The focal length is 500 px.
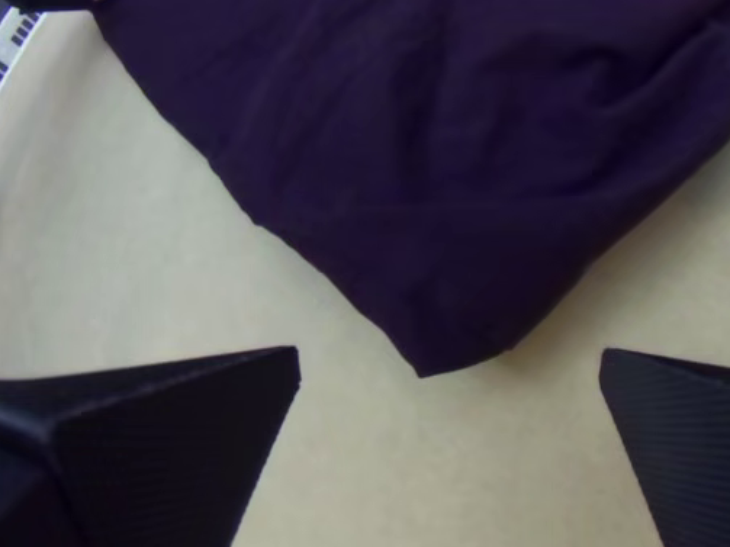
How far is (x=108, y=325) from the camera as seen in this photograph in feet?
0.949

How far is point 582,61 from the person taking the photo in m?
0.180

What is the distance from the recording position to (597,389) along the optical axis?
0.163 metres

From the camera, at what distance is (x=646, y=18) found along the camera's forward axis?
0.168 m

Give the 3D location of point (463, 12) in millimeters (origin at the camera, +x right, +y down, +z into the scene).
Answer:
(46, -130, 221)

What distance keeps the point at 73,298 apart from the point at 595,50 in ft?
1.170

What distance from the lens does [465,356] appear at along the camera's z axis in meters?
0.155

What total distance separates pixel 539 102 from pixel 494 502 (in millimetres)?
160

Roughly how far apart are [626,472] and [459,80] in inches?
6.89

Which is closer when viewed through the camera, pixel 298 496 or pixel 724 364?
pixel 724 364

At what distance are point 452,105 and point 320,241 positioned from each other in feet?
0.274

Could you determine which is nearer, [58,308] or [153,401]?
[153,401]

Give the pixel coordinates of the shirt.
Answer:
[453,192]

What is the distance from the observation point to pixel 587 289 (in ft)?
0.569

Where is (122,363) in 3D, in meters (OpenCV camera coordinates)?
(-0.149, 0.056, 0.274)

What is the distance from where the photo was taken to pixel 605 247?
143 millimetres

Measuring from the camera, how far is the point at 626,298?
6.53 inches

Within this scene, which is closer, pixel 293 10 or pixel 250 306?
pixel 250 306
